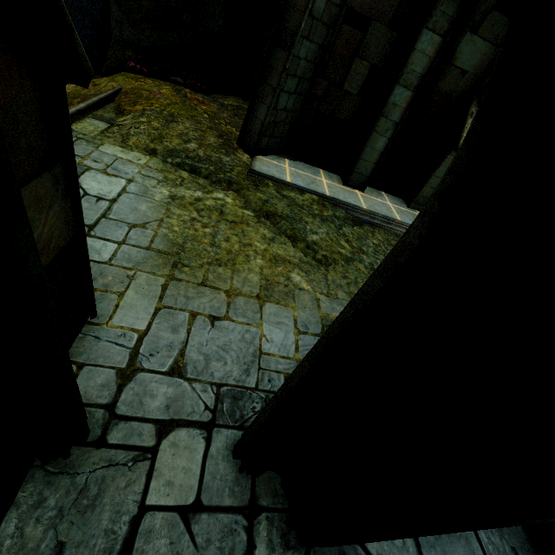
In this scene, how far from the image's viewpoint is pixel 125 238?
13.8ft

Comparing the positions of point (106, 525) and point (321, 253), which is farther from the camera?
point (321, 253)

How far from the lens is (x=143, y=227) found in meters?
4.50

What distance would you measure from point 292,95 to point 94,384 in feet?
23.9

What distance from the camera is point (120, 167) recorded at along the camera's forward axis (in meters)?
5.45

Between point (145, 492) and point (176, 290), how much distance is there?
2254 mm

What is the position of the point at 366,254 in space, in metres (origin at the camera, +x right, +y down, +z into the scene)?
(2.05, -0.53, 6.40)

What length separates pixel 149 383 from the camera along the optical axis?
291cm

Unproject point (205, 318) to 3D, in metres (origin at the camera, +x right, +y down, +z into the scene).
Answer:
(-0.96, 0.55, 3.71)

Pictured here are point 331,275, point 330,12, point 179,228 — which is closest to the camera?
point 179,228

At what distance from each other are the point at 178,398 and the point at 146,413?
1.02 ft

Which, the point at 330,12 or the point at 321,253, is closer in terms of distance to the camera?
the point at 321,253

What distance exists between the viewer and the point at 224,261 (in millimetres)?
4598

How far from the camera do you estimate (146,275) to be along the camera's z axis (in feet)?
12.6

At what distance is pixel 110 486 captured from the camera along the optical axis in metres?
2.27

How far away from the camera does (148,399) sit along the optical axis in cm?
280

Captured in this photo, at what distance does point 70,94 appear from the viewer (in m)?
8.00

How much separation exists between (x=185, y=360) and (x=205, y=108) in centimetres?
802

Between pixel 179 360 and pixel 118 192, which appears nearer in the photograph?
pixel 179 360

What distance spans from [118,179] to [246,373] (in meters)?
4.31

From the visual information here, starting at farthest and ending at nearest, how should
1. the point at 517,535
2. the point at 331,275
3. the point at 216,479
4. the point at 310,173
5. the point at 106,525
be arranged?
the point at 310,173
the point at 331,275
the point at 517,535
the point at 216,479
the point at 106,525

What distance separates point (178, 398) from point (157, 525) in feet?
3.28

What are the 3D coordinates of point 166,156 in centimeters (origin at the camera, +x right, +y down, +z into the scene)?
(-249, -272, 624)
